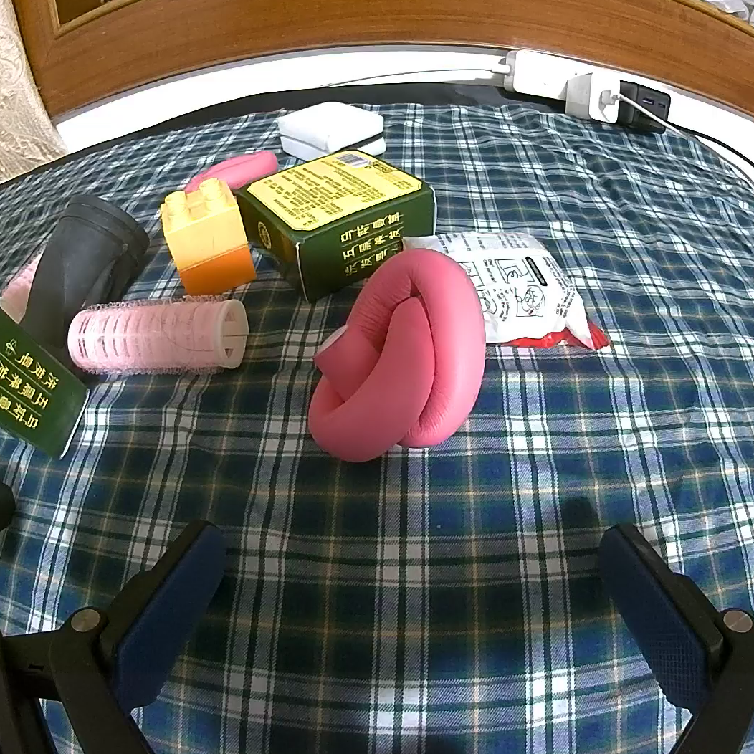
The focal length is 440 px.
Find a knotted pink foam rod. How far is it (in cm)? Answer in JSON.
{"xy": [401, 355], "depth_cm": 11.4}
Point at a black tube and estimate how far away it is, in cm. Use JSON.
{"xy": [87, 262], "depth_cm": 14.3}
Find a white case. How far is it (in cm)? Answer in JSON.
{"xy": [331, 125], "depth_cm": 22.9}
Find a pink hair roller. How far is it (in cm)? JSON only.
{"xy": [158, 334], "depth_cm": 12.9}
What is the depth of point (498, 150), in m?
0.26
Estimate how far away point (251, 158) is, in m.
0.20
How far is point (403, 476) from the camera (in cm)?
12.5
